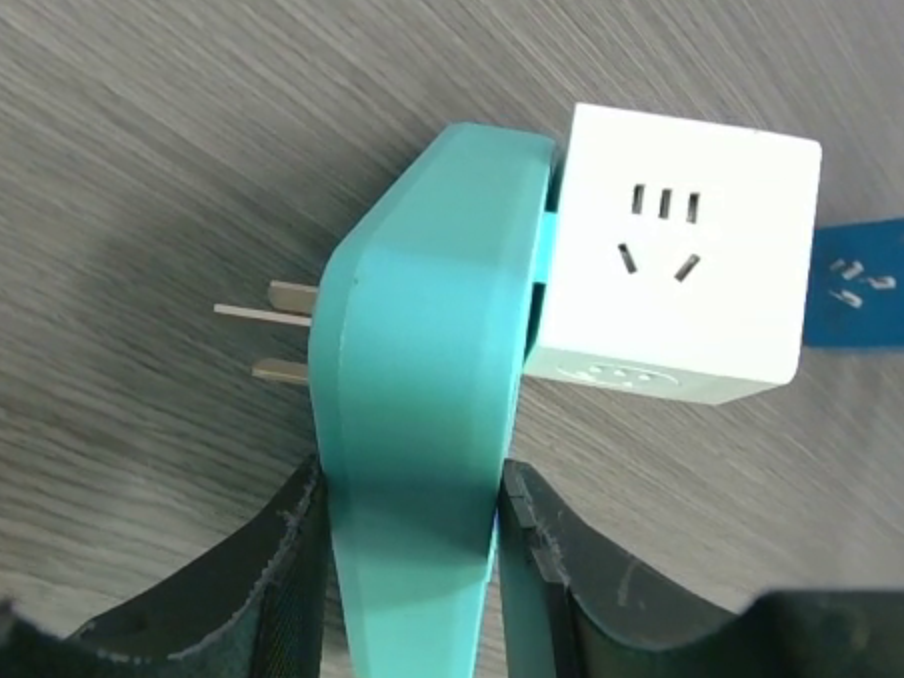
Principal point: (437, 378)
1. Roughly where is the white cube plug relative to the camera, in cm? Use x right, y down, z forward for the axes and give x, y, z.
(5.3, -2.3, 17.3)
